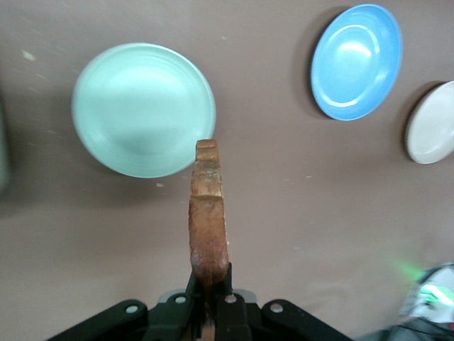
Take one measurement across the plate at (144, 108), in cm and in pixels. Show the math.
Real span ≈ 19.9 cm
Edges: (144, 43), (144, 177)
Span in pixels = 177 - 43 = 134 px
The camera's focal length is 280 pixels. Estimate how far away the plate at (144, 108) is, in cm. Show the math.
Depth = focal length · real span / span in pixels = 280 · 19.9 / 134 = 41.6 cm
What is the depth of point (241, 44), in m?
0.437
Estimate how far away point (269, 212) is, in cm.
59.9
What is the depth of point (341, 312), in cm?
87.3
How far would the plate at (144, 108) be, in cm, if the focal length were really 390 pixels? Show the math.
Depth = focal length · real span / span in pixels = 390 · 19.9 / 134 = 57.9 cm
